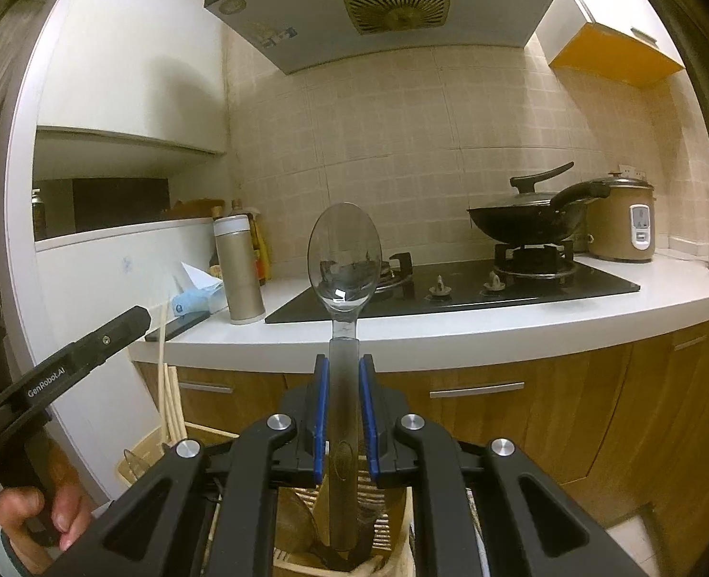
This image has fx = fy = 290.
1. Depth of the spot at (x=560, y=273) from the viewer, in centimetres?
50.4
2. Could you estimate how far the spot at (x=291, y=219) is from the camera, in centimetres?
98.1
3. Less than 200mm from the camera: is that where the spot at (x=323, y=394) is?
yep
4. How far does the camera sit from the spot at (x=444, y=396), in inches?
15.3
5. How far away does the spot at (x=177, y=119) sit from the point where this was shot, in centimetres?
67.2
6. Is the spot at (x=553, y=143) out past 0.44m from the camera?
yep
